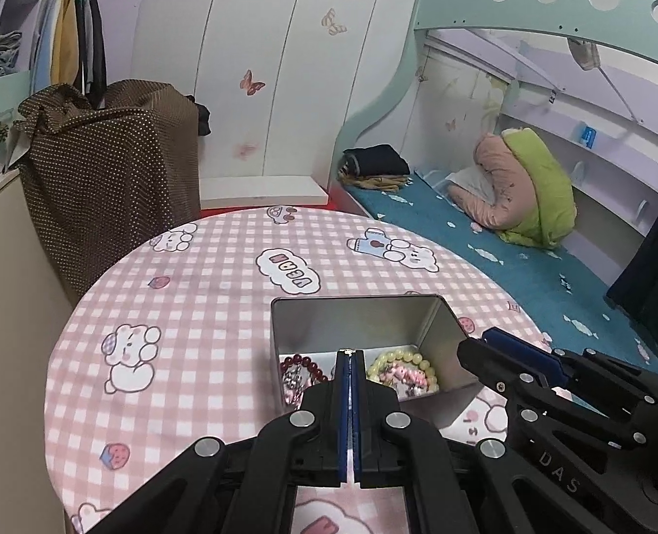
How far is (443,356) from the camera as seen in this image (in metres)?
0.240

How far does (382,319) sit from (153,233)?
0.748 m

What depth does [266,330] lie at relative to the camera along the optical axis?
281mm

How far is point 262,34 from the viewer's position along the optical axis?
3.677 feet

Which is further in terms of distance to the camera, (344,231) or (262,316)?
(344,231)

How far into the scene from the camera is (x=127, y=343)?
0.234 metres

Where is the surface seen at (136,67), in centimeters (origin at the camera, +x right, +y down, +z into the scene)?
(-92.2, -94.2, 98.0)

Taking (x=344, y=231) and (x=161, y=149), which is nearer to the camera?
(x=344, y=231)

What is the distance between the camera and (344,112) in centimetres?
149.9

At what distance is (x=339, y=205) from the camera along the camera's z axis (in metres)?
1.606

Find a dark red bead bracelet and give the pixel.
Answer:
(304, 364)

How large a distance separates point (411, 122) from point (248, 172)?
3.241ft

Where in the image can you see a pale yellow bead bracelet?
(402, 362)

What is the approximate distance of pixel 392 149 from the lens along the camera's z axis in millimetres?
1538

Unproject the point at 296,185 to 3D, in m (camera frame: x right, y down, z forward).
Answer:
(-0.170, -0.417, 1.512)

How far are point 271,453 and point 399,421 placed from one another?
0.036m

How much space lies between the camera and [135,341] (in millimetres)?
238

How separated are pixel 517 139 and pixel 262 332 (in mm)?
1627

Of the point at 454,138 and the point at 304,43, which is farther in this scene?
the point at 454,138
